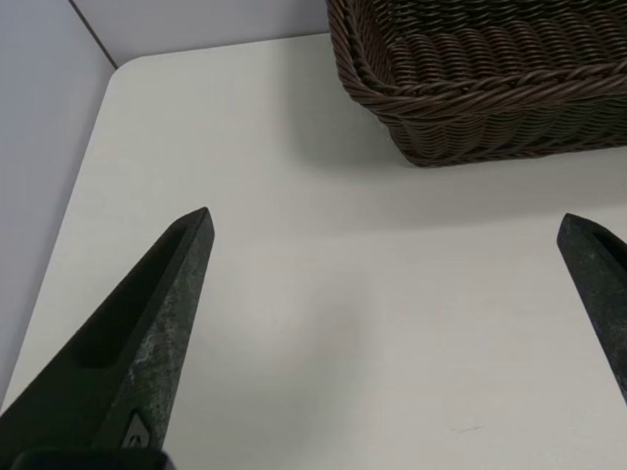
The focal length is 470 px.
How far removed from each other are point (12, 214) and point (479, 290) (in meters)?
0.311

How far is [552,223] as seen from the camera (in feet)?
0.941

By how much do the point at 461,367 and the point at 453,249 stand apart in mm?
75

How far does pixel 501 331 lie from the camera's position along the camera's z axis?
10.24 inches

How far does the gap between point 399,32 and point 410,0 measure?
0.025m

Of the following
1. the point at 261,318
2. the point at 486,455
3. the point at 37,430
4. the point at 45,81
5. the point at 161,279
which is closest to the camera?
the point at 37,430

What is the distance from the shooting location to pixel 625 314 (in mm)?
88

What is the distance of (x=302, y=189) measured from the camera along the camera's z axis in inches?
13.26

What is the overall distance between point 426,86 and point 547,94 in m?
0.057

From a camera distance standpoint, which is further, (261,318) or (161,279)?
(261,318)

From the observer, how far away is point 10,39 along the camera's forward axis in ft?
1.108

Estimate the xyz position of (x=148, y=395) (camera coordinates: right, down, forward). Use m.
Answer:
(-0.028, 0.027, 0.081)

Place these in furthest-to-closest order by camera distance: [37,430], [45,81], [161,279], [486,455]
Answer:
[45,81] → [486,455] → [161,279] → [37,430]

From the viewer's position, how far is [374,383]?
0.853 ft

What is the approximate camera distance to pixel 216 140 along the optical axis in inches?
14.84

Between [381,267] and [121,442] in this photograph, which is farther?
[381,267]

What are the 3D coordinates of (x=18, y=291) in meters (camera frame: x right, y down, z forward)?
(-0.197, 0.038, 0.324)

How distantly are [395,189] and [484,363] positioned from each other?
0.425 feet

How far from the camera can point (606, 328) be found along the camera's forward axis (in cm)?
9.5

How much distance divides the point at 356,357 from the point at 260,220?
119 millimetres

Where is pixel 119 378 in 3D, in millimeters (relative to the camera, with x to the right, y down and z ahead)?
(-29, 22, 73)

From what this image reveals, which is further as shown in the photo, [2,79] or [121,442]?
[2,79]

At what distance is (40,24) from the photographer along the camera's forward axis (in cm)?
36.7
